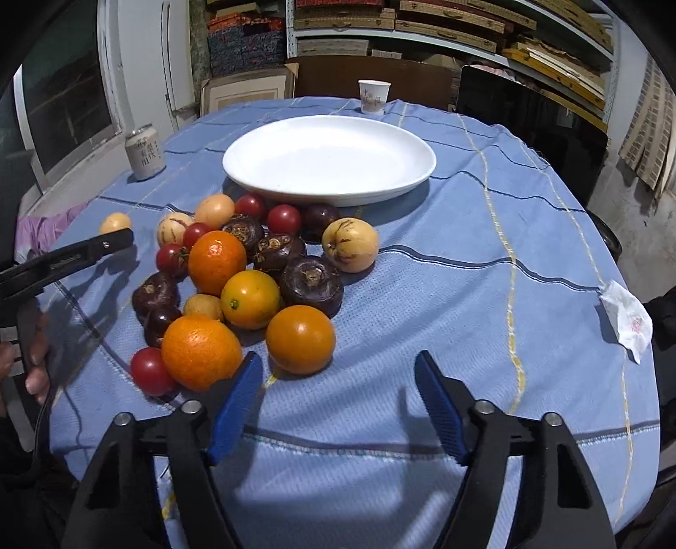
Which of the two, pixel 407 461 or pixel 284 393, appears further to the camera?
pixel 284 393

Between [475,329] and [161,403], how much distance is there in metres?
0.21

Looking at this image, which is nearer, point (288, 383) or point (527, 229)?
point (288, 383)

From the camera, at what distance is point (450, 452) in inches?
2.59

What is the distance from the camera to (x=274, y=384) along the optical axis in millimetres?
138

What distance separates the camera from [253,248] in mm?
193

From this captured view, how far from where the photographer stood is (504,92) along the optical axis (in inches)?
75.19

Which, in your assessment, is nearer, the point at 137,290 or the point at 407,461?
the point at 407,461

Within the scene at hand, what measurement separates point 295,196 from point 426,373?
173 mm

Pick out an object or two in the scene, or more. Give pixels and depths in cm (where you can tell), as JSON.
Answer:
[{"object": "plate", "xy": [329, 156], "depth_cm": 31.4}, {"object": "crumpled tissue", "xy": [625, 321]}]

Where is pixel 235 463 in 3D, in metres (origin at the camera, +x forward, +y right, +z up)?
(0.104, -0.054, -0.091)

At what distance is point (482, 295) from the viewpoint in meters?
0.18

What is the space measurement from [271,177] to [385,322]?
216 millimetres

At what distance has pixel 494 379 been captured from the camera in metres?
0.14

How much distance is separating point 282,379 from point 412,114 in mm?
656

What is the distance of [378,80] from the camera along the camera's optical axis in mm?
1024

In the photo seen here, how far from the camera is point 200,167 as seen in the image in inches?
12.94

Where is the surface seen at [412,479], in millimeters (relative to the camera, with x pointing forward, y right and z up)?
(100, 36, -96)
